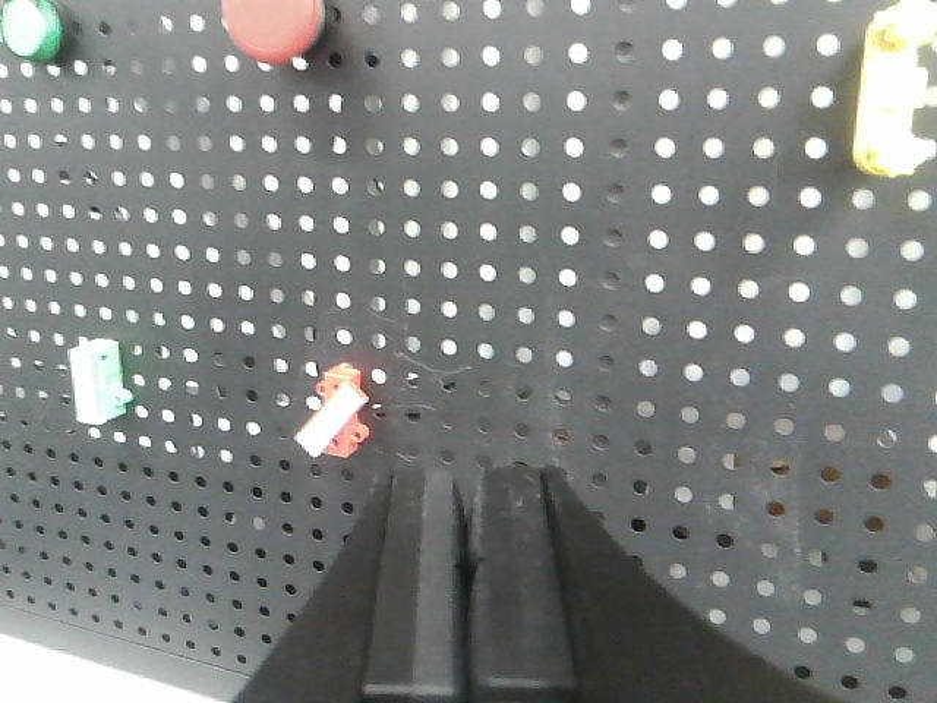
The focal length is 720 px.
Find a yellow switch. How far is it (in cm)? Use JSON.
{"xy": [886, 147], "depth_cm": 20.8}
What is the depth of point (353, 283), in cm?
31.0
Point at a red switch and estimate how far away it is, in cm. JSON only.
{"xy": [274, 30], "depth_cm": 27.7}
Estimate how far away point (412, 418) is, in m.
0.315
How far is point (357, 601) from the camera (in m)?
0.079
